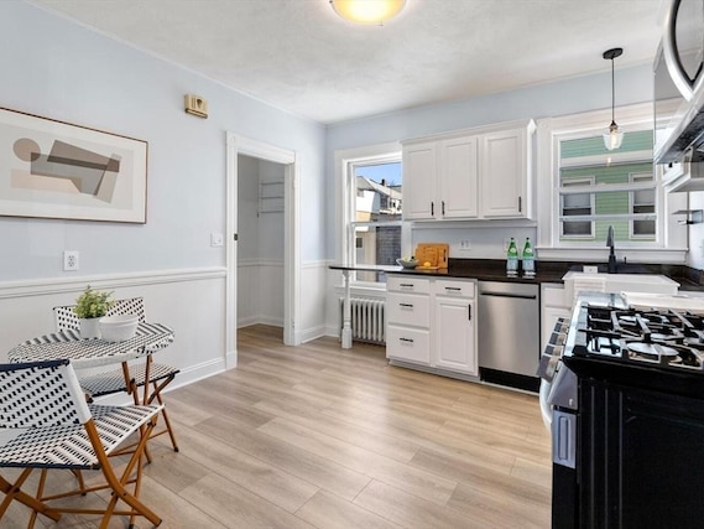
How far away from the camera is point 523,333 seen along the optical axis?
305 cm

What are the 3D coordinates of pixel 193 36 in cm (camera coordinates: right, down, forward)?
(-113, -162, 273)

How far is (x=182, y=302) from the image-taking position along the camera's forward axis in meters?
3.23

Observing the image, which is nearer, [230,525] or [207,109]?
[230,525]

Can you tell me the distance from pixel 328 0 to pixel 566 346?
2307 mm

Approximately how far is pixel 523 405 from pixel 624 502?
2.07 m

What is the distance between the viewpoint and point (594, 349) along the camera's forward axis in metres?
1.00

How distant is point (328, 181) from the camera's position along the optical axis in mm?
4861

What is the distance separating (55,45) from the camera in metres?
2.46

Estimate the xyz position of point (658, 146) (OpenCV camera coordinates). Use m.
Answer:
(1.23, -0.47, 1.53)

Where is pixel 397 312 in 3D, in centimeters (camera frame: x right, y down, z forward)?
(44, 46, 366)

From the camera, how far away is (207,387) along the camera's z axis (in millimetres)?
3213

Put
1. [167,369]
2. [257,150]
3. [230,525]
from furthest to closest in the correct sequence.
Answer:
[257,150] → [167,369] → [230,525]

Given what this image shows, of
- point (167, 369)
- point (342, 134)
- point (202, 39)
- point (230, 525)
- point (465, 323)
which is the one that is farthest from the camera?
point (342, 134)

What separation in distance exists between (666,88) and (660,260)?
86.2 inches

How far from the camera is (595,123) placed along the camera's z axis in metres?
3.27

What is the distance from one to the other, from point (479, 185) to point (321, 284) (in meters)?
2.28

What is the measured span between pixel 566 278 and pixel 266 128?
3.14m

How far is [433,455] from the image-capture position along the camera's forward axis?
2175 mm

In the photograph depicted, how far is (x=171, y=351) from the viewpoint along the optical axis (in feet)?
10.4

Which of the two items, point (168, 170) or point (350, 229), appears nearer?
point (168, 170)

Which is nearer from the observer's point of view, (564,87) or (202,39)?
(202,39)

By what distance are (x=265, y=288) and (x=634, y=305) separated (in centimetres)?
487
